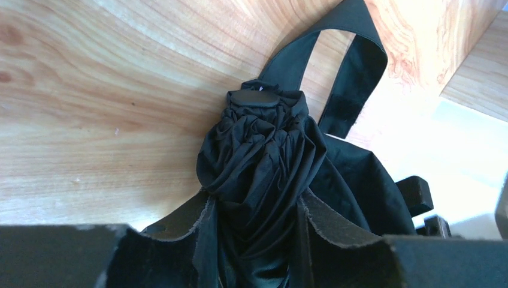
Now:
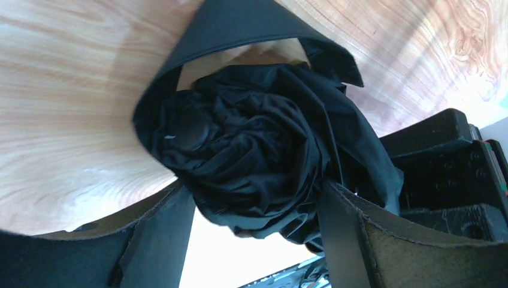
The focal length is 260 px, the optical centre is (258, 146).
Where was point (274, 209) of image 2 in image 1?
moved
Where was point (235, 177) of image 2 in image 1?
moved
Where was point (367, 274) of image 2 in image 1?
on the gripper
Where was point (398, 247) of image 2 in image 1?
on the gripper
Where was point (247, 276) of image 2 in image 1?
out of view
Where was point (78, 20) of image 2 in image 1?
out of view
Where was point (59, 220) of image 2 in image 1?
out of view
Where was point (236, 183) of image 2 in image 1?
moved
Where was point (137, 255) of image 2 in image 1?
on the gripper
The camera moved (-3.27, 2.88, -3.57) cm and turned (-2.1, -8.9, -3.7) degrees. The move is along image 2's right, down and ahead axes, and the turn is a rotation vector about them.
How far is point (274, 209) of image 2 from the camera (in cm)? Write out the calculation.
Match in image 1: it moved, so can't triangulate
Depth by eye ≈ 12.3 cm
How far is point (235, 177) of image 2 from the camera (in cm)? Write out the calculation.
Match in image 1: it moved, so can't triangulate
Depth by eye ≈ 11.9 cm
